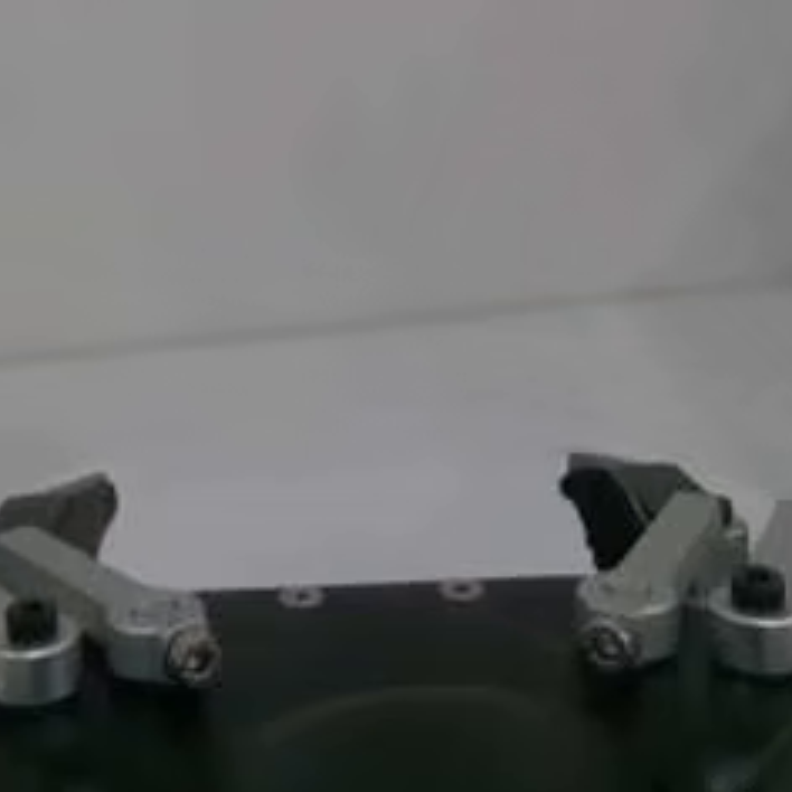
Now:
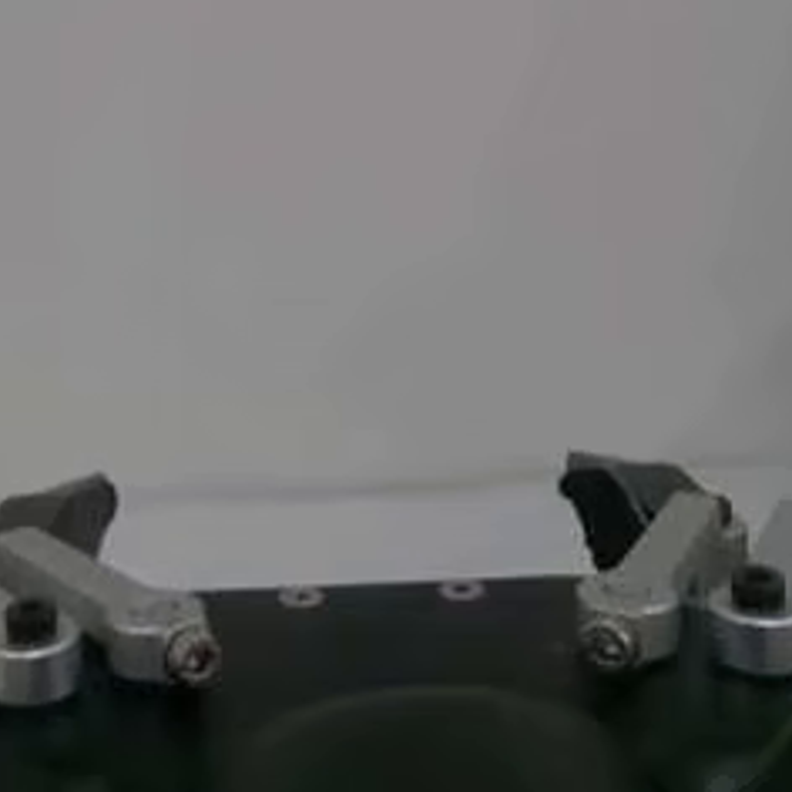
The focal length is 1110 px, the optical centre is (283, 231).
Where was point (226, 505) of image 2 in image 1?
[205, 348]
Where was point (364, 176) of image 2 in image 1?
[326, 4]
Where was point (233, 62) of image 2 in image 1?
out of view
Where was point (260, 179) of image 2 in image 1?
[220, 13]
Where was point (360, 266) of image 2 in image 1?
[327, 99]
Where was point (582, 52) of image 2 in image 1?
out of view
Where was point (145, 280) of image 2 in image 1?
[110, 124]
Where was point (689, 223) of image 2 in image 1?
[660, 37]
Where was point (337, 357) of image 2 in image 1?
[308, 194]
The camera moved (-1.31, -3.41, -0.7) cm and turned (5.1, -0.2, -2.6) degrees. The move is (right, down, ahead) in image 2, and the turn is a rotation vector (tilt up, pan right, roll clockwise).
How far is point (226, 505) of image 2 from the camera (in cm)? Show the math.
Same point in image 1: (205, 348)
Lens distortion: small
Without the rotation = (205, 348) rotated by (-5.1, 0.2, 2.6) degrees = (200, 445)
Shift in y = 445 − 505 = -60 px
Pixels from centre = 445 − 231 = 214 px
Depth = (focal length × move down − pixels from centre × move ahead) / shift = (1110 × (-3.41) − 214 × (-0.7)) / (-60) = (-3785.1 − (-149.8)) / (-60) = -3635.3 / (-60) = 60.6 cm
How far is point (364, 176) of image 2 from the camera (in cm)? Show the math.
Same point in image 1: (326, 4)
Lens distortion: small
Without the rotation = (326, 4) rotated by (-5.1, 0.2, 2.6) degrees = (337, 108)
Shift in y = 108 − 176 = -68 px
Pixels from centre = 108 − 231 = -123 px
Depth = (focal length × move down − pixels from centre × move ahead) / shift = (1110 × (-3.41) − (-123) × (-0.7)) / (-68) = (-3785.1 − 86.1) / (-68) = -3871.2 / (-68) = 56.9 cm
